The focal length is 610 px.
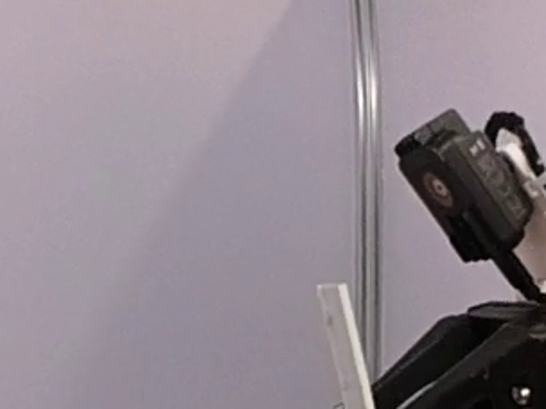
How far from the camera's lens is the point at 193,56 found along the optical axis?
2.496 feet

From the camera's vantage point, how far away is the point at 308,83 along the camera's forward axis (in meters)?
0.896

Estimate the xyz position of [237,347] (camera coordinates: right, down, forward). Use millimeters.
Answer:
(-47, 190, 802)

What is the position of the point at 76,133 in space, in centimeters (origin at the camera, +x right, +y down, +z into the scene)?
(-21.7, -8.2, 65.7)

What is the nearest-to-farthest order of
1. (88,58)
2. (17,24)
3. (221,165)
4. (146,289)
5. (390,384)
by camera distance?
1. (390,384)
2. (17,24)
3. (88,58)
4. (146,289)
5. (221,165)

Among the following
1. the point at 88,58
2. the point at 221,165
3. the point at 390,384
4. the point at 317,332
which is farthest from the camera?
the point at 317,332

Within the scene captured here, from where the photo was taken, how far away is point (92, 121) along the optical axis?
67.1 centimetres

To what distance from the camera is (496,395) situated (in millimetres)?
182

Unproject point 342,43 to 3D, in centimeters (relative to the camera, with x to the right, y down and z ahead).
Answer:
(10.9, -25.5, 94.7)

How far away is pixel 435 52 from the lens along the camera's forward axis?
87.6 cm

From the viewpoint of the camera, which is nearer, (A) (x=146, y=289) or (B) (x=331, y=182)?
(A) (x=146, y=289)

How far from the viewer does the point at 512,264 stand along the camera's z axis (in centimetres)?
21.4

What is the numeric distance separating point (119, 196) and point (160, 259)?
0.307ft

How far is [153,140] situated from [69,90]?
12.2 cm

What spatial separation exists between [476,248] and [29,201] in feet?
1.720

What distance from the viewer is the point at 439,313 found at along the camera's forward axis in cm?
88.3

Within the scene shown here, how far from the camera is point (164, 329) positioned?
2.389 feet

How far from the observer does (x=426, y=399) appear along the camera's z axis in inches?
7.36

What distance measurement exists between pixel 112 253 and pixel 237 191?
0.198 metres

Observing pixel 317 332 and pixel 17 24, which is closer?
pixel 17 24

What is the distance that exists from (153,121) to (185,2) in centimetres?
16.4

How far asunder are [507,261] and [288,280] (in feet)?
2.178
